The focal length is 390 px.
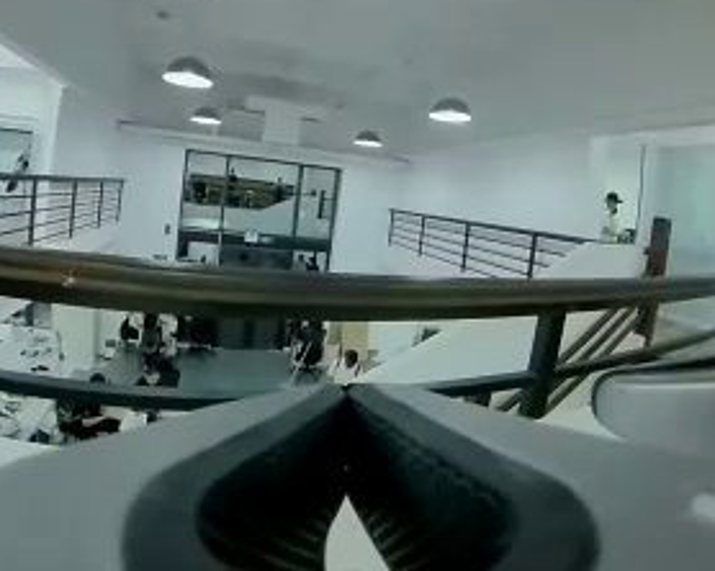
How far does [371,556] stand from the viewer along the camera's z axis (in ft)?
1.386

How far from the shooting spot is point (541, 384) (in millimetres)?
906

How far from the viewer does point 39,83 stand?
11.725ft

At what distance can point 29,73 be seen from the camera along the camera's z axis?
3495 mm

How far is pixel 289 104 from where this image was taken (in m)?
6.151

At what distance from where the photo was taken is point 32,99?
358.9cm

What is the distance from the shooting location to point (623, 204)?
15.600ft

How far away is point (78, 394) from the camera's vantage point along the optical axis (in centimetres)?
58.3
